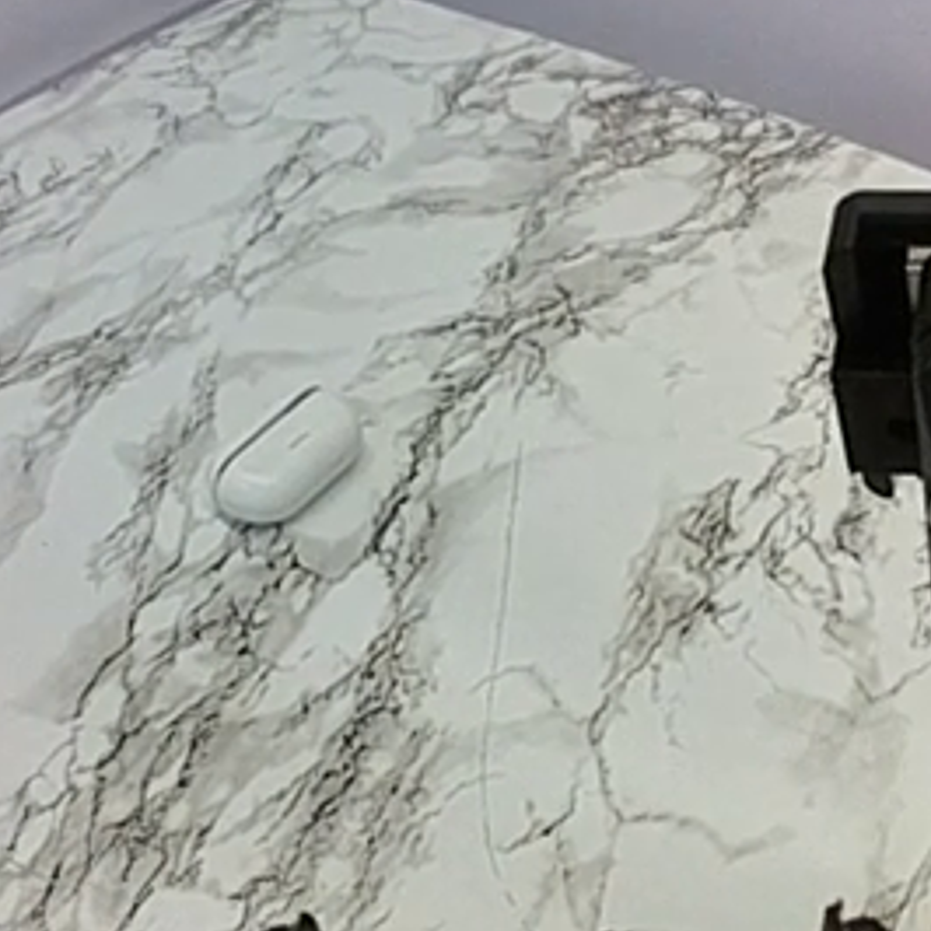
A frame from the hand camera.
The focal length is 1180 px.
A gripper closing on the small white pebble-shaped case at 271,474 needs an opening of about 3.4 centimeters.
End to end, the small white pebble-shaped case at 271,474 spans about 6.3 centimeters.
The scene depth at the small white pebble-shaped case at 271,474 is 42.1 centimeters.
